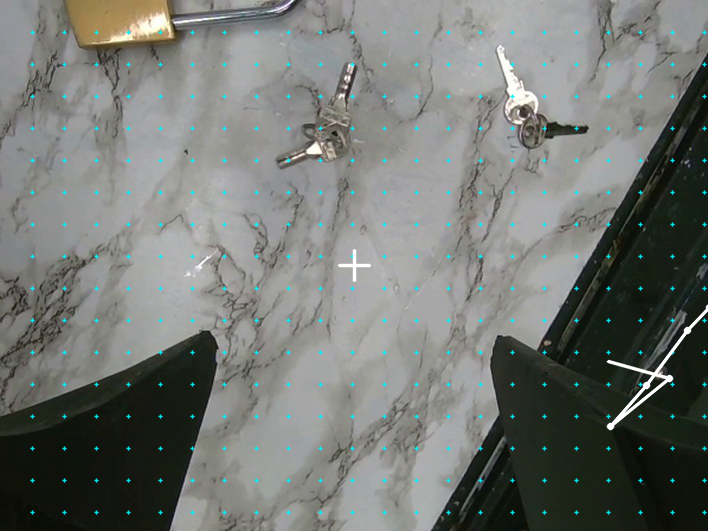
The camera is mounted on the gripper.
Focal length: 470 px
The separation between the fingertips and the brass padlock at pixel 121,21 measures 7.6 inches.
